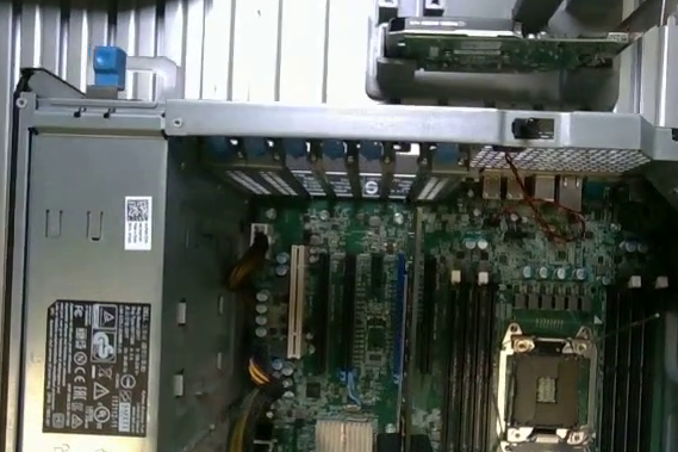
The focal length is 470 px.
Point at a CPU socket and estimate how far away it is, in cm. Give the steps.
Location: (546, 373)
Opposite edges: (544, 443), (548, 338)
Apparent size = sqrt((548 - 544)**2 + (443 - 338)**2) = 105 px
Real size ~ 8.2 cm
Depth = focal length * real size / apparent size = 470 * 8.2 / 105 = 36.7 cm
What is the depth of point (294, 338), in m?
0.359
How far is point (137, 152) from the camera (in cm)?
22.2
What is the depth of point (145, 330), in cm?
22.2
